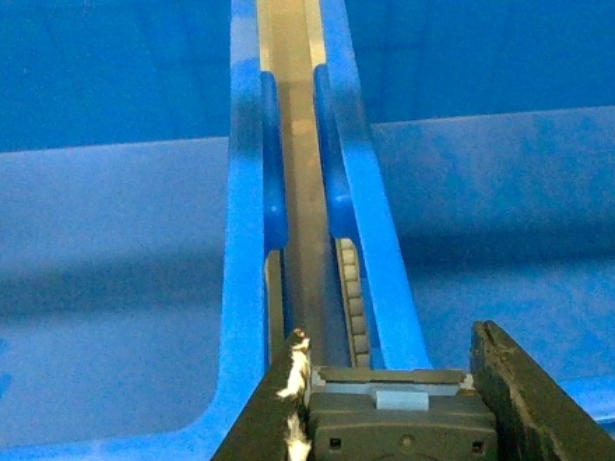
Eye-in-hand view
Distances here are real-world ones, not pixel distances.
[request] Calculate the distance from point (175, 390) to point (498, 373). Round it. Write numbers in words.
[reply] thirty-one centimetres
[request] Find any box and give the pixel.
[reply] (541, 150)
[request] In this picture, how far from the camera is point (503, 428)? Round it. Write numbers in words.
[reply] eight centimetres
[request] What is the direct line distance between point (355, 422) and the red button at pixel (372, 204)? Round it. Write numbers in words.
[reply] can't see any red button
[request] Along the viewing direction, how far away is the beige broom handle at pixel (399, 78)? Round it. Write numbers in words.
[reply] no beige broom handle in this image
